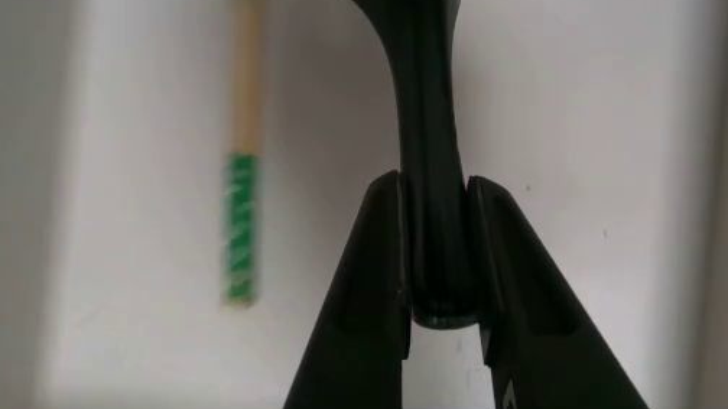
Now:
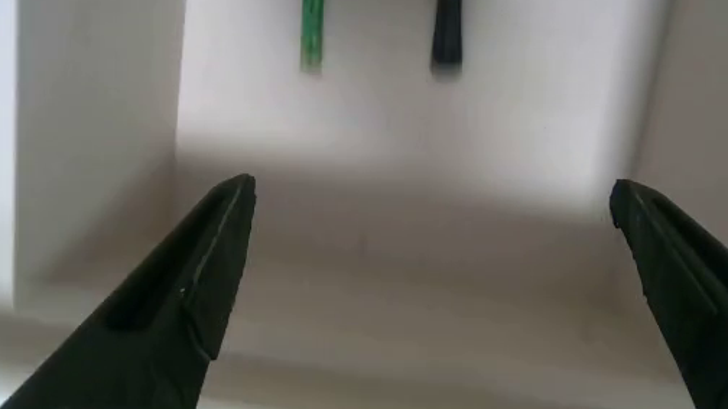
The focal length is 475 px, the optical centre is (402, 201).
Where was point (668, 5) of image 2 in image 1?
[718, 200]
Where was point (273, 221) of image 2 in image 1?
out of view
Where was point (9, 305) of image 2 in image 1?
out of view
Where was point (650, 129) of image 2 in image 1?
[719, 366]
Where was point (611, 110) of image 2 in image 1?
[658, 335]
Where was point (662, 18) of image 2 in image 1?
[712, 216]
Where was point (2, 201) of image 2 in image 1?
out of view
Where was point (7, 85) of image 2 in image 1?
out of view
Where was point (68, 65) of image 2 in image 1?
out of view
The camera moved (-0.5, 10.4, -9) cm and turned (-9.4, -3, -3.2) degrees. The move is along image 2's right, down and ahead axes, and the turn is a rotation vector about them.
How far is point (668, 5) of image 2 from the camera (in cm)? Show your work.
Match in image 1: (718, 200)
Lens distortion: small
With the camera's turn undone = (718, 200) rotated by (9.4, 3, 3.2) degrees = (761, 139)
Disparity in y = 139 - 5 = 134 px
Pixels from centre = 139 - 201 = -62 px
Depth = (focal length * move down - pixels from centre * move ahead) / disparity = (475 * 10.4 - (-62) * (-9)) / 134 = (4940 - 558) / 134 = 4382 / 134 = 32.7 cm
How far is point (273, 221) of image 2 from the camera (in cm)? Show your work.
Match in image 1: out of view, so can't triangulate
Depth by eye ≈ 36.9 cm
